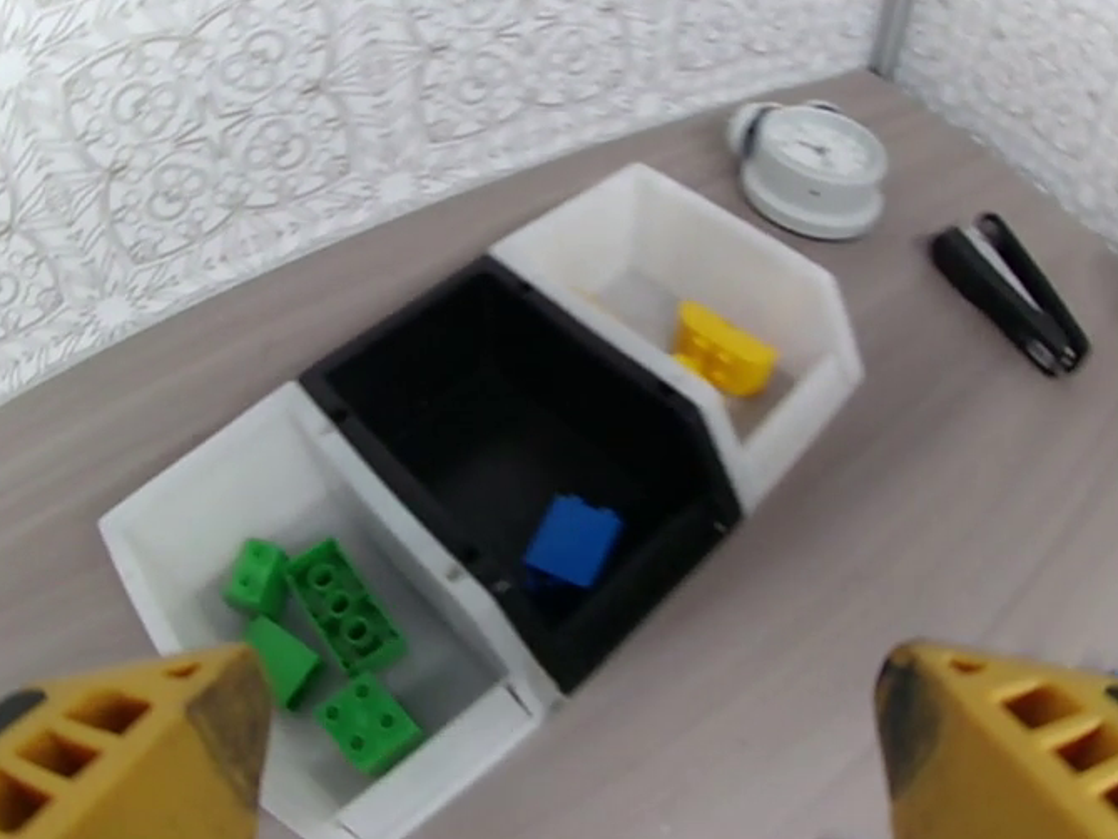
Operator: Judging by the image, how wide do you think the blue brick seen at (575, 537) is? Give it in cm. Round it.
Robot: 3 centimeters
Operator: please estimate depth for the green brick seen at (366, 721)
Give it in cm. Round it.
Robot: 25 centimeters
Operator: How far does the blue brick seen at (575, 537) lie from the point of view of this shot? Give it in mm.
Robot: 309 millimeters
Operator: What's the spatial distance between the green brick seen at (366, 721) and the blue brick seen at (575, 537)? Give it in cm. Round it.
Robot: 13 centimeters
